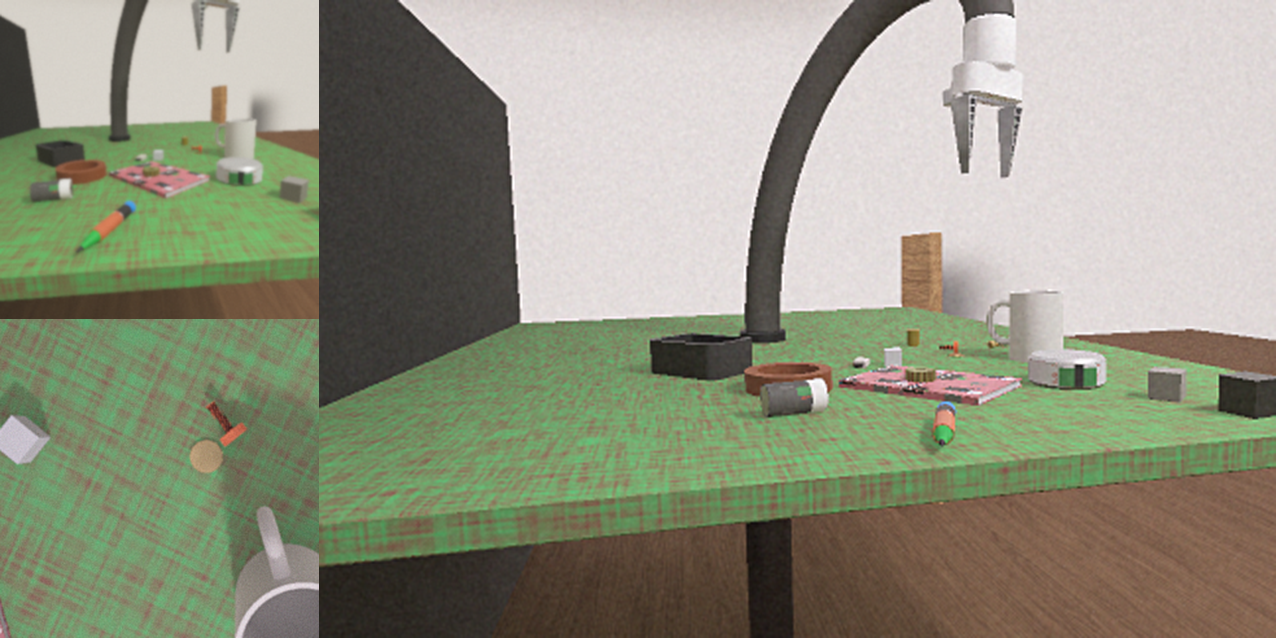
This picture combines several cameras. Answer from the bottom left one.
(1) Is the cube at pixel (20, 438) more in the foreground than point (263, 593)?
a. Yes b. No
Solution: b.
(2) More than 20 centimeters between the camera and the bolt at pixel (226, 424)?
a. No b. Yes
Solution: b.
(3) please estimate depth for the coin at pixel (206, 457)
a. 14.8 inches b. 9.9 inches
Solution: a.
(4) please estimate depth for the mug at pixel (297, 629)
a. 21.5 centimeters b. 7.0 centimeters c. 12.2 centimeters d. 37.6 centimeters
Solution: d.
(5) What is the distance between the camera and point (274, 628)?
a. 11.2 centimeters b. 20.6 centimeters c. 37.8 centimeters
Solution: c.
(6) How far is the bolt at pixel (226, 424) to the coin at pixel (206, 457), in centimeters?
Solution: 2.8 centimeters.
